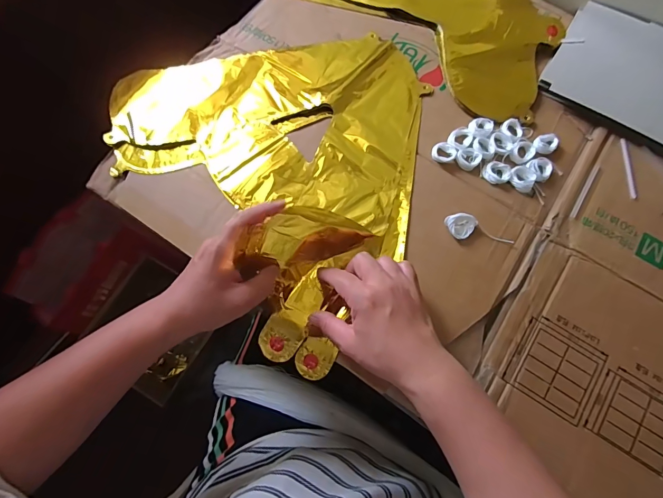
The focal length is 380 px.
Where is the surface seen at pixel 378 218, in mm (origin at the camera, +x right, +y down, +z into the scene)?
(52, -35, 422)

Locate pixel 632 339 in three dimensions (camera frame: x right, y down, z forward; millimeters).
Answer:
(317, 95, 390)

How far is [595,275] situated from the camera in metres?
0.410

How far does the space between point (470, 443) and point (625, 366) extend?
22.5 centimetres

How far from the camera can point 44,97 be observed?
780mm

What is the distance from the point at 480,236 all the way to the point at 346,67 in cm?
27.0

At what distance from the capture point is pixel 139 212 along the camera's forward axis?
435mm

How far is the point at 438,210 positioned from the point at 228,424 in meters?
0.406

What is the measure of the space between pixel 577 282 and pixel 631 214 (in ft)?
0.375

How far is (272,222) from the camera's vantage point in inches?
13.71

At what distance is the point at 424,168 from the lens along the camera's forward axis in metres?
0.447

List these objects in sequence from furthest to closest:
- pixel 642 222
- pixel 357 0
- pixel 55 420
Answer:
1. pixel 357 0
2. pixel 642 222
3. pixel 55 420

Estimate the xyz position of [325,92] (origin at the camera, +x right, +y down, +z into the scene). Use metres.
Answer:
(-0.007, -0.196, 0.472)

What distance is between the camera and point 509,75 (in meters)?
0.486

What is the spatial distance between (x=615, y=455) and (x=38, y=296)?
3.541ft

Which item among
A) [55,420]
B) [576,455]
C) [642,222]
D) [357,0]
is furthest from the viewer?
[357,0]

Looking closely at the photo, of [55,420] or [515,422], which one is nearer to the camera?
[55,420]

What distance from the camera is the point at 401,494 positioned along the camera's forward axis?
1.324ft

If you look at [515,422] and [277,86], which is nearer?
[515,422]

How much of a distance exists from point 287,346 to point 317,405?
7.44 inches

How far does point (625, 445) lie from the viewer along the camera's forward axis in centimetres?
36.7

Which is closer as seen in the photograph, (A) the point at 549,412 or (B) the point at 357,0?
(A) the point at 549,412

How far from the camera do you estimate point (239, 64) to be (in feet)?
1.603
